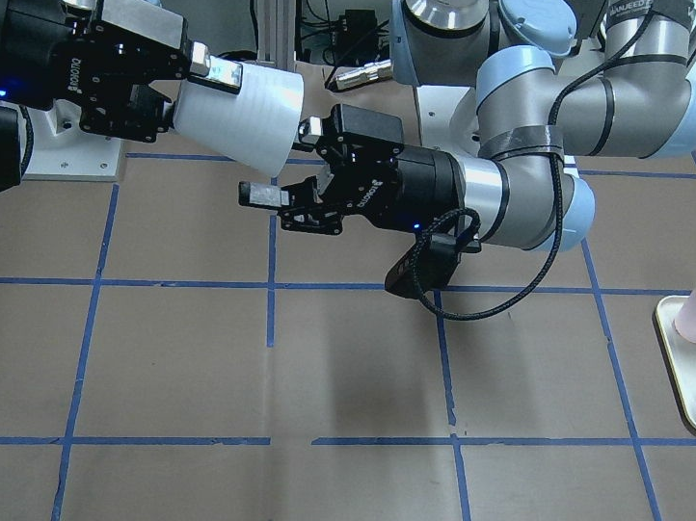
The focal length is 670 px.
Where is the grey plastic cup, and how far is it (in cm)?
(256, 127), 49.3 cm
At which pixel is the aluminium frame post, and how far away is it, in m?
(276, 8), 1.090 m
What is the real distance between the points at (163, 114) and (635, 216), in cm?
82.5
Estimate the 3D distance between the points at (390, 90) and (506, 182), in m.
0.655
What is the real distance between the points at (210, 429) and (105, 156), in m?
0.498
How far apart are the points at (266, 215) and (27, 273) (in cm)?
35.5
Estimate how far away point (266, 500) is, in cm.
81.3
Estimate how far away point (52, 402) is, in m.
0.862
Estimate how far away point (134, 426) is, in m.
0.856
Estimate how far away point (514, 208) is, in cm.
59.7
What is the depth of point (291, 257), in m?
0.993
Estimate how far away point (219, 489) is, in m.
0.818
